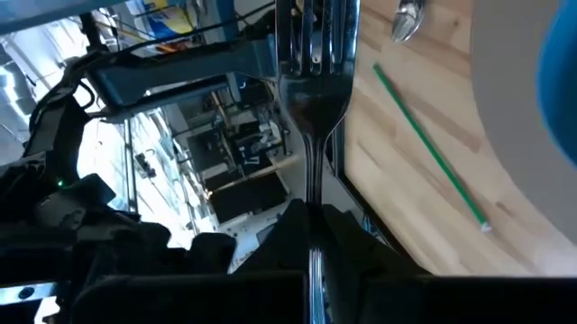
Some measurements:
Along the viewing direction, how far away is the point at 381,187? 57.5cm
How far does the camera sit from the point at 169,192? 463.8cm
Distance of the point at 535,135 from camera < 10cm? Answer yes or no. no
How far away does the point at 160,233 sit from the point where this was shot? 23.2cm
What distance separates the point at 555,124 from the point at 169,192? 495.6cm
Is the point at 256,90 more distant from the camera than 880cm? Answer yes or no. no
